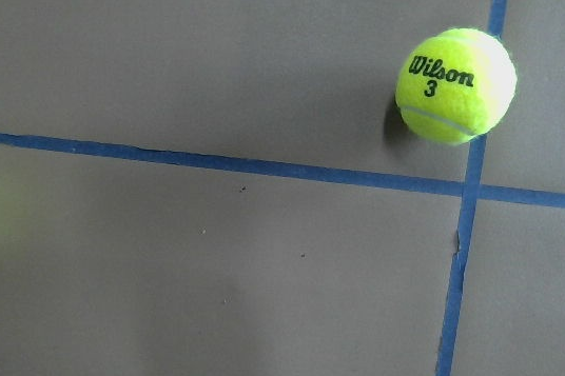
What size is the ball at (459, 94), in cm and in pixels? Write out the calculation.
True size ≈ 6.4 cm
Endpoints: (434, 37), (477, 135)
Size in the image = √((477 − 434)² + (135 − 37)²) = 107 px
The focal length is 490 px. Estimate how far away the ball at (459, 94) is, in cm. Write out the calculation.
Depth = focal length × true size / size in the image = 490 × 6.4 / 107 = 29.3 cm
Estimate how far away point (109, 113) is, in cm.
36.0
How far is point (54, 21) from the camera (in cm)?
36.0
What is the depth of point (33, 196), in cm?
36.9
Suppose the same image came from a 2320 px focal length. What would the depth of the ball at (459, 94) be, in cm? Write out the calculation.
Depth = focal length × true size / size in the image = 2320 × 6.4 / 107 = 138.8 cm
